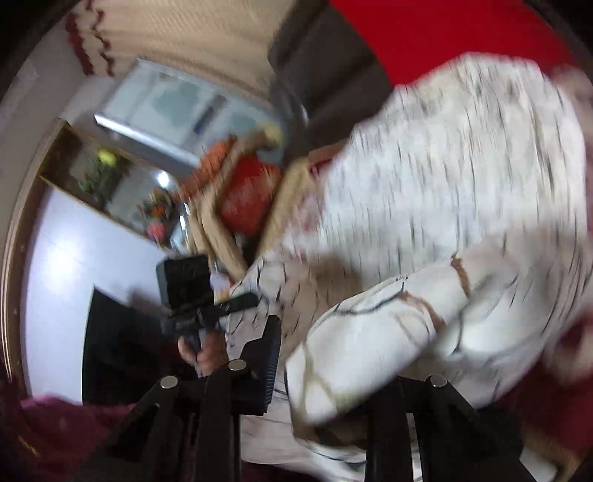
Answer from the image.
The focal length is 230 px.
> Determine the distance from the red cushion near [248, 196] to the spot at pixel [156, 357]. (Unit: inches) Leave out the unit.
46.3
> Determine the distance from the spot at pixel [151, 230] to the spot at pixel [110, 294]. (Unit: inches) Leave out the unit.
26.1
> Determine the distance from the spot at pixel [176, 136] to the spot at pixel [105, 266]. (Unit: inches) Leave out the unit.
43.2
> Determine the distance from the spot at pixel [192, 197] to the spot at pixel [116, 202]. (Unit: inches) Leave out the unit.
44.8
> So which is further, the spot at pixel [110, 294] or the red cushion near [248, 196]?
spot at pixel [110, 294]
> What distance separates the spot at pixel [156, 357] from the camera in inches? Leave out the unit.
45.0
> The spot at pixel [116, 202] closer than 90 inches to the lens?
yes
